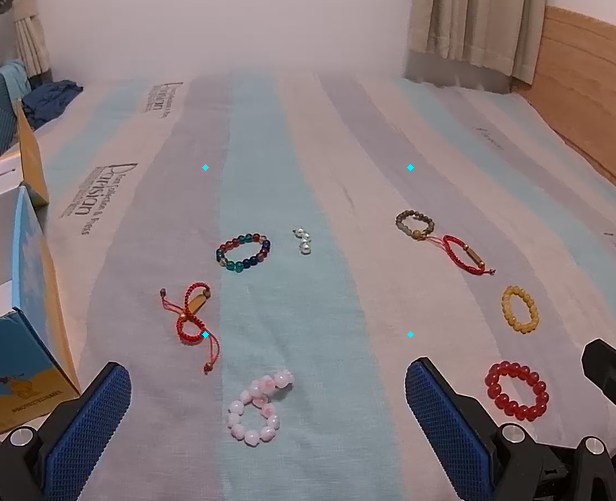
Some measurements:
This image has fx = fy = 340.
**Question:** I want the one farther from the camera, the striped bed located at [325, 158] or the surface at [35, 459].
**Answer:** striped bed located at [325, 158]

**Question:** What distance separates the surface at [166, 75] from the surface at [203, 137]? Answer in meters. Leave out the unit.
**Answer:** 0.603

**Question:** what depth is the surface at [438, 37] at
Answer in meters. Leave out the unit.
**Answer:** 1.033

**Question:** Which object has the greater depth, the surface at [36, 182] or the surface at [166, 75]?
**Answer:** surface at [166, 75]

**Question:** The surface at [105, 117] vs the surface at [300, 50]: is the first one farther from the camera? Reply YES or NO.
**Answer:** NO

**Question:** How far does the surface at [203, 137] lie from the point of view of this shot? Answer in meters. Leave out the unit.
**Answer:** 0.710

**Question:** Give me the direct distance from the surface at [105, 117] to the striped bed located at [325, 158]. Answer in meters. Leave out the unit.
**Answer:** 0.685

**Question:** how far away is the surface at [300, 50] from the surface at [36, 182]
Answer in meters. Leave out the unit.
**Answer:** 1.070

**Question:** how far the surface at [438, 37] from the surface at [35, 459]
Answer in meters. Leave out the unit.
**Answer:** 1.423

